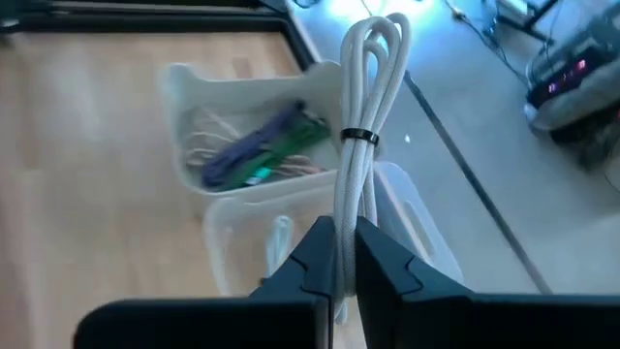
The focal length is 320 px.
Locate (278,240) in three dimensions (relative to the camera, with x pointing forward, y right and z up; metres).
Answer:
(0.304, -0.037, -0.064)

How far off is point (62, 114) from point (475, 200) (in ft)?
5.71

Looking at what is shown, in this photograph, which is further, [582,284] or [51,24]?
[582,284]

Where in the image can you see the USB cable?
(366,107)

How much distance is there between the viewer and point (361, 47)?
11.5 centimetres

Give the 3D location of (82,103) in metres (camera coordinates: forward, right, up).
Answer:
(0.320, -0.240, 0.074)

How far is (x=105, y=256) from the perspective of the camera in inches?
10.30

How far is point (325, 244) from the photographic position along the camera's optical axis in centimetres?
8.1

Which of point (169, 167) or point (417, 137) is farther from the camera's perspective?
point (417, 137)

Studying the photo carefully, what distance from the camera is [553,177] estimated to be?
1974 millimetres

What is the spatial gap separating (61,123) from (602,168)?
2852mm

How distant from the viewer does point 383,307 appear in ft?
0.22

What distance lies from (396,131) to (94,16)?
1.51 meters

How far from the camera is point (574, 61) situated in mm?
2043

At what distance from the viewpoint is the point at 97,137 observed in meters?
0.31

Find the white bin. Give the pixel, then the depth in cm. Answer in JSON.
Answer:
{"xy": [254, 154], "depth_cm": 31.9}

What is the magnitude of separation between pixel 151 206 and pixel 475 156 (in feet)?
6.15

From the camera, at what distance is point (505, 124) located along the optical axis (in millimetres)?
2077

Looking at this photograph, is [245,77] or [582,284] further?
[582,284]

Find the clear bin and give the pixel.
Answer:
(407,218)
